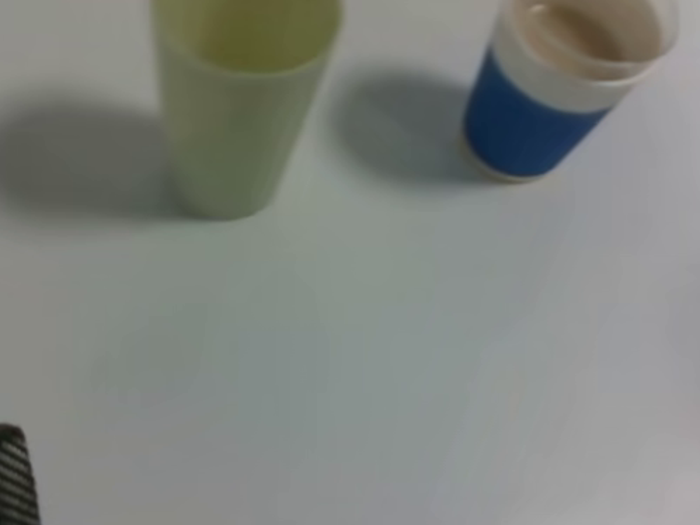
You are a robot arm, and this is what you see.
Prompt: depth of the point at column 324, row 459
Give it in centimeters.
Response: ~32.5 centimetres.

Prompt: camera to the point at column 537, row 517 distance pls
Give it in centimeters.
Response: ~32.7 centimetres.

Prompt: Relative to the camera, is the point at column 493, row 240 nearer than the point at column 515, row 484?
Response: Nope.

